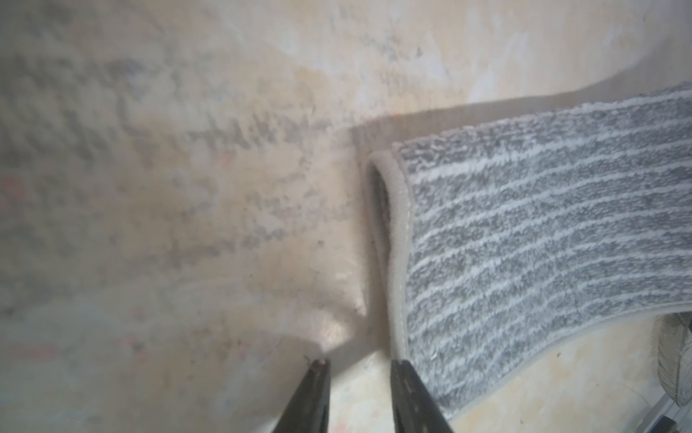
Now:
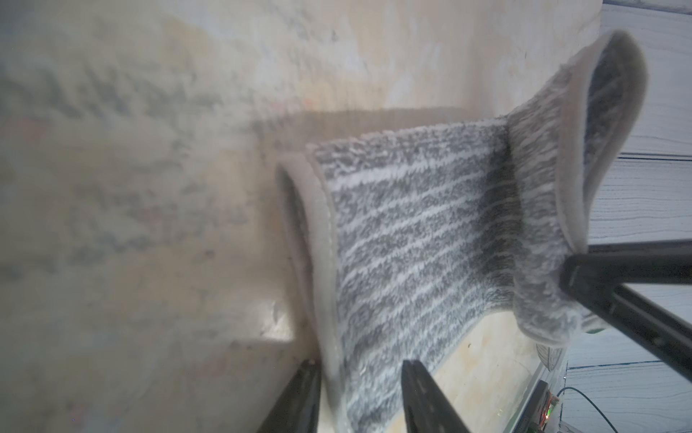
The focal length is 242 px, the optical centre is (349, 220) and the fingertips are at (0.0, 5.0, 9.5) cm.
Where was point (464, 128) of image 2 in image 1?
[554, 117]
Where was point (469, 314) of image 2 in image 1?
[558, 321]
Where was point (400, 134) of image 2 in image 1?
[481, 128]
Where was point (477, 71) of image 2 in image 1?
[573, 51]
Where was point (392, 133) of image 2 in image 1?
[472, 128]
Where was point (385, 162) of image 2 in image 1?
[464, 156]
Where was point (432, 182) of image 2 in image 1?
[512, 175]
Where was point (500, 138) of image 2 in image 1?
[605, 125]
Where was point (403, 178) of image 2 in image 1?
[481, 172]
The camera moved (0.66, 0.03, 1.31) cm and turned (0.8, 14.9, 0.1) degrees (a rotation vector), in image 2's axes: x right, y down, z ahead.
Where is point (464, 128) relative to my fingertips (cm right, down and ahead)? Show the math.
Match in image 1: (554, 117)
Lens distortion: small
Without the rotation = (554, 117) rotated by (-0.8, -14.9, -0.1) degrees = (463, 136)
Shift in y = 136 − 128 = 8 px, too small to triangulate
Depth ≈ 10.3 cm
Right of the camera ≈ 4.9 cm
Down from the camera ≈ -3.7 cm
From the fingertips = (right, down, depth) − fingertips = (4.9, -3.7, 10.3) − (0.0, 5.0, 9.5) = (4.9, -8.7, 0.8) cm
Between the fingers? no
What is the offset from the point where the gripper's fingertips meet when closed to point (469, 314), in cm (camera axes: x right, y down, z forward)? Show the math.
Match in image 1: (558, 321)
Lens distortion: small
Without the rotation = (558, 321) rotated by (-0.8, -14.9, -0.1) degrees = (467, 308)
Shift in y = 308 − 314 = -6 px, too small to triangulate
Depth ≈ 14.4 cm
Right of the camera ≈ 7.2 cm
Down from the camera ≈ 5.2 cm
From the fingertips = (right, down, depth) − fingertips = (7.2, 5.2, 14.4) − (0.0, 5.0, 9.5) = (7.2, 0.2, 4.9) cm
Between the fingers? no
